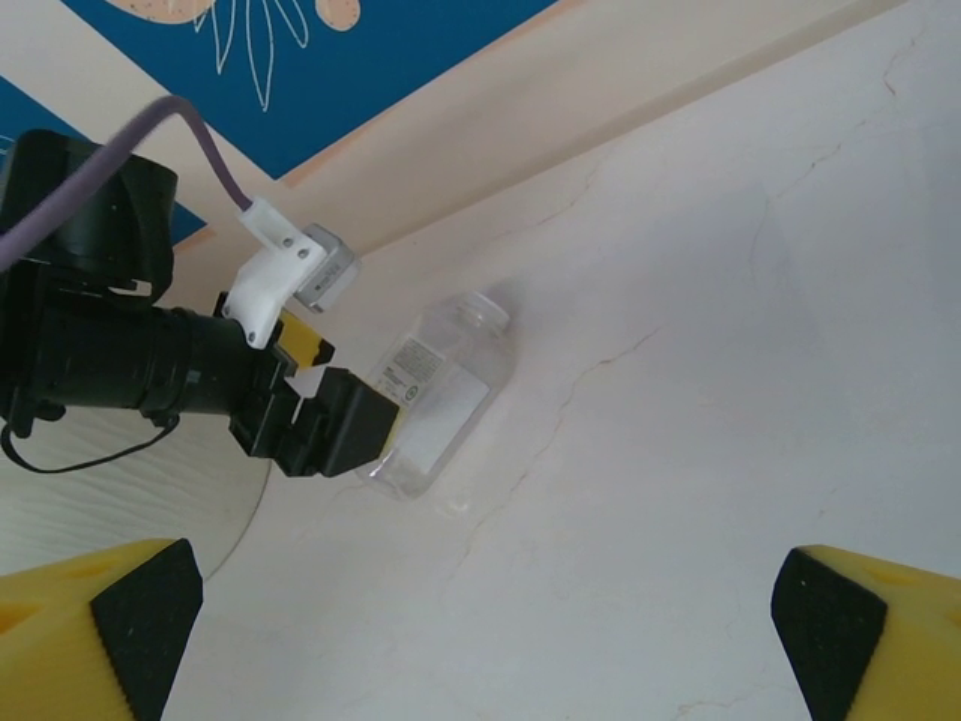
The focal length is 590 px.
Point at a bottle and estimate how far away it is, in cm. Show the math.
Position in the image: (448, 367)
Endpoints: (365, 479), (493, 303)
Span in the image = √((493 - 365)² + (479 - 303)²) = 218 px
Actual span ≈ 18.3 cm
Depth = focal length · actual span / span in the image = 590 · 18.3 / 218 = 49.5 cm
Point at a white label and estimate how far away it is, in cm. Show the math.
Position in the image: (439, 419)
Endpoints: (408, 459), (471, 375)
Span in the image = √((471 - 408)² + (459 - 375)²) = 105 px
Actual span ≈ 8.5 cm
Depth = focal length · actual span / span in the image = 590 · 8.5 / 105 = 47.8 cm
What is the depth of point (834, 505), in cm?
28.6
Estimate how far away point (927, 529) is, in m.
0.260
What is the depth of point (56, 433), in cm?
43.7
